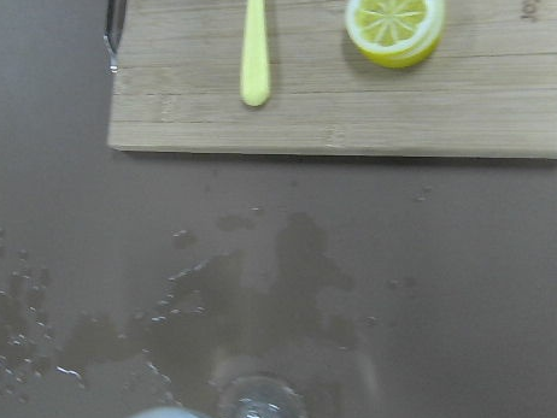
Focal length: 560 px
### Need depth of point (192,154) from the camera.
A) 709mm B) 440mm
B) 440mm

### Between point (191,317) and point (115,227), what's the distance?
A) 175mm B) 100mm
B) 100mm

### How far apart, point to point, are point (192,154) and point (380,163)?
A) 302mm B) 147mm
B) 147mm

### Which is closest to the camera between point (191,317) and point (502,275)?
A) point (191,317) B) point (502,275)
B) point (502,275)

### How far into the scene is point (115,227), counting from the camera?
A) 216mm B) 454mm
B) 454mm

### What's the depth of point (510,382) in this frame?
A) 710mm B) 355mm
B) 355mm

